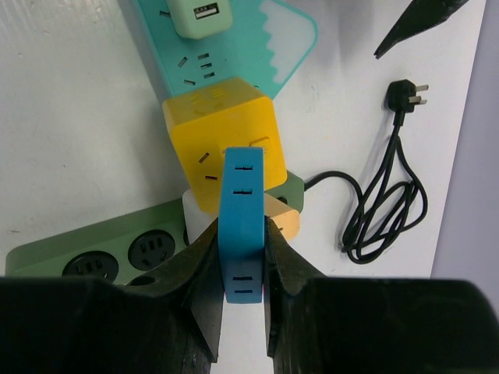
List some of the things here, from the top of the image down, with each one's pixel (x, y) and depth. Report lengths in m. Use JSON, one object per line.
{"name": "light green USB adapter", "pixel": [195, 19], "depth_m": 0.153}
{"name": "teal power strip", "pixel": [266, 41], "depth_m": 0.210}
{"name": "yellow plug adapter", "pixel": [202, 123], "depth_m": 0.161}
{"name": "green power strip", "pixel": [291, 192], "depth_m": 0.303}
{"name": "black power cord", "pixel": [360, 247], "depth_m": 0.422}
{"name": "green power strip", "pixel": [120, 249], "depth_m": 0.227}

